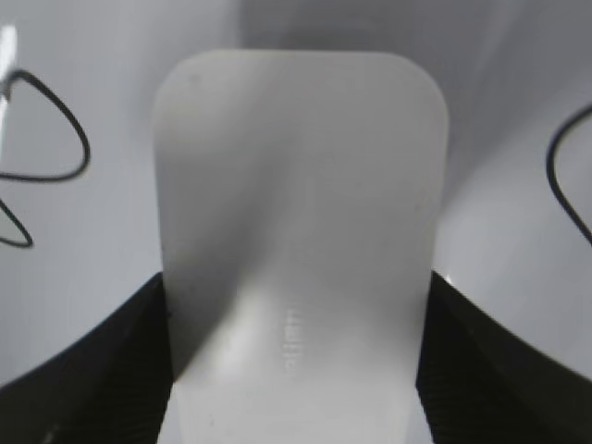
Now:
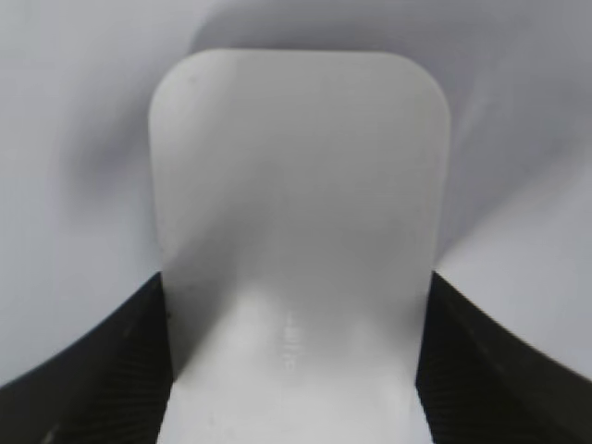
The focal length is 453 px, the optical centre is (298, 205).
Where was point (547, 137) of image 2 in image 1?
[428, 18]
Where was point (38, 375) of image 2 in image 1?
on the gripper
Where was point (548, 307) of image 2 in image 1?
[458, 200]
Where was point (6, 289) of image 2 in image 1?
out of view
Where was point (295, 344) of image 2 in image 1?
moved
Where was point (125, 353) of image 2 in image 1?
on the gripper
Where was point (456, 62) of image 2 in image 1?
out of view
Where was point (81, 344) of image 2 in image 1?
on the gripper
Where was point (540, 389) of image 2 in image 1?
on the gripper
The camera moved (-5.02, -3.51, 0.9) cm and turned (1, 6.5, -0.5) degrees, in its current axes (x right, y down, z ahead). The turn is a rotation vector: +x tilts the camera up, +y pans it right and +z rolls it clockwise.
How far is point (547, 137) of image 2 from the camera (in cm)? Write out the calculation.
Same point in image 1: (428, 18)
Lens distortion: small
Without the rotation = (428, 18) rotated by (-1, -6.5, 0.5) degrees = (375, 33)
Shift in x = 375 - 547 = -172 px
Pixels from centre = 375 - 298 = 77 px
Depth = (focal length * move right - pixels from centre * move ahead) / shift = (453 * (-5.02) - 77 * 0.9) / (-172) = (-2274.06 - 69.3) / (-172) = -2343.36 / (-172) = 13.6 cm
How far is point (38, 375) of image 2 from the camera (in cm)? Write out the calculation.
Same point in image 1: it moves with the camera, so can't triangulate
Depth ≈ 7.4 cm
